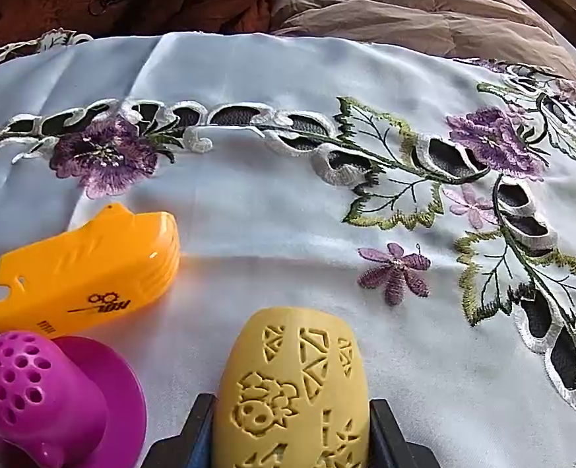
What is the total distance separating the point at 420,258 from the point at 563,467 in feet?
0.327

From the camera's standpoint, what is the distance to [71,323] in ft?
0.392

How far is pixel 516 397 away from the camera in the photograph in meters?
0.121

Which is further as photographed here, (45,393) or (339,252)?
(339,252)

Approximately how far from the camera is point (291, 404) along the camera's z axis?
0.095m

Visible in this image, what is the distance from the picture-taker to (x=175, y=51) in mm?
248

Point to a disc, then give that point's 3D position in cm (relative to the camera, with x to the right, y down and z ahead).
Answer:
(55, 415), at (-5.7, 4.1, 7.9)

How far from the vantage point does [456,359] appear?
129 mm

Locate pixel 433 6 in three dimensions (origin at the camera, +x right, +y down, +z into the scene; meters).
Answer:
(0.152, -0.250, 0.367)

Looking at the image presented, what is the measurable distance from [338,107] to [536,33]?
1.085 ft

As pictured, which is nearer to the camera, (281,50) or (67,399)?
(67,399)

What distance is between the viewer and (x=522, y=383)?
12.4 centimetres

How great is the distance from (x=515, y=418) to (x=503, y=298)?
0.049 meters

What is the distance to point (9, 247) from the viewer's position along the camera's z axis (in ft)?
0.472

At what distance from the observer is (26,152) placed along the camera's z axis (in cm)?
18.2

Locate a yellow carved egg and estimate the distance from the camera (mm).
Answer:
[289, 442], 89 mm

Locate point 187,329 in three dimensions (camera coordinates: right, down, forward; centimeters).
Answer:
(-3.4, 3.1, 13.0)

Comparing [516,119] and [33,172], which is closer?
[33,172]
